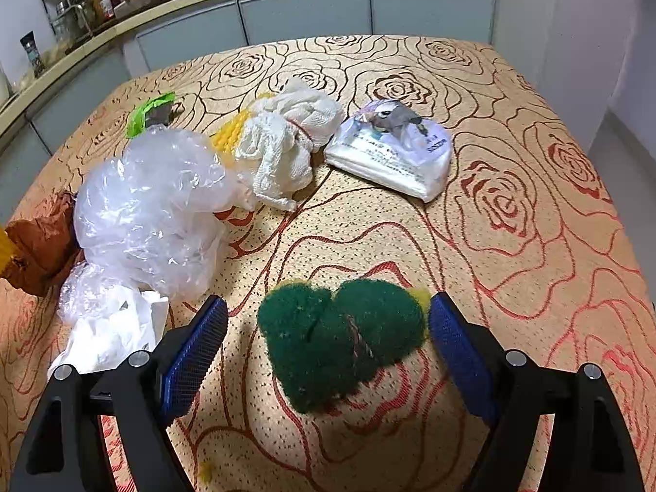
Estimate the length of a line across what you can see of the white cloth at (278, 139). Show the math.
Physical span ≈ 4.3 cm
Edges: (245, 122), (310, 155)
Span in the image = √((310 - 245)² + (155 - 122)²) = 73 px
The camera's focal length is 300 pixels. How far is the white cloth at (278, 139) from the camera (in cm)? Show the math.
Distance = focal length × physical span / span in the image = 300 × 4.3 / 73 = 17.7 cm
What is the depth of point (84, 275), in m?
0.118
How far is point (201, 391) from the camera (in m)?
0.112
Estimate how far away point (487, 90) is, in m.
0.247
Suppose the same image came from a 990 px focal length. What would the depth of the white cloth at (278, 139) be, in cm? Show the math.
Distance = focal length × physical span / span in the image = 990 × 4.3 / 73 = 58.3 cm
